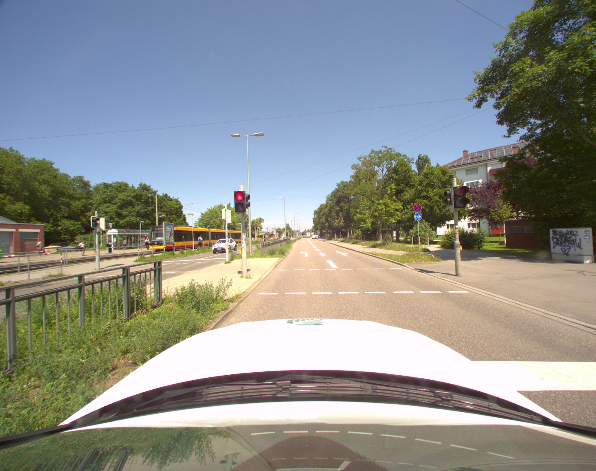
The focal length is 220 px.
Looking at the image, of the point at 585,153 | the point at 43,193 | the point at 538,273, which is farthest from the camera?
the point at 43,193

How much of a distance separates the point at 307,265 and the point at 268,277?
3225 mm

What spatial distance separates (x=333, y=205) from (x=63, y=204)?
7314 centimetres

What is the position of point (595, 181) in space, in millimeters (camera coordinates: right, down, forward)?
(11935, -2113, 9077)

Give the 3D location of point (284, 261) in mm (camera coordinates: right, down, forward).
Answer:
(-1057, 1586, 13128)

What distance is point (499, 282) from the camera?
6430mm

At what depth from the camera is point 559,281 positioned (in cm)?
607

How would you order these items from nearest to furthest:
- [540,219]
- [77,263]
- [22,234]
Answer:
[540,219]
[77,263]
[22,234]

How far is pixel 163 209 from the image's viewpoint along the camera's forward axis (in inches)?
2493

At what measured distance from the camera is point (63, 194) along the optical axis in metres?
67.0

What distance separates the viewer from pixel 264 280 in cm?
756

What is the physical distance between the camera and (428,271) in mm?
8699

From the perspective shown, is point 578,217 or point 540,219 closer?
point 578,217

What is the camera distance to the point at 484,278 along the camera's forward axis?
6.93 metres

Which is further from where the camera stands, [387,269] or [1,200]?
[1,200]

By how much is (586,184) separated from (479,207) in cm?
2265

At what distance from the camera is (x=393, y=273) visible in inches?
340

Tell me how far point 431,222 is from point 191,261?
27.5m

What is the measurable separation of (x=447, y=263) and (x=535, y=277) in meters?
3.52

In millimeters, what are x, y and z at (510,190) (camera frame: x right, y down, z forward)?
(12389, -2537, 13244)

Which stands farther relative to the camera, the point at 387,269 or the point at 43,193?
the point at 43,193

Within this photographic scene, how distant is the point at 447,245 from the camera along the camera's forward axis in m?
18.2

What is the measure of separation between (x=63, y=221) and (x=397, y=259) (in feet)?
276
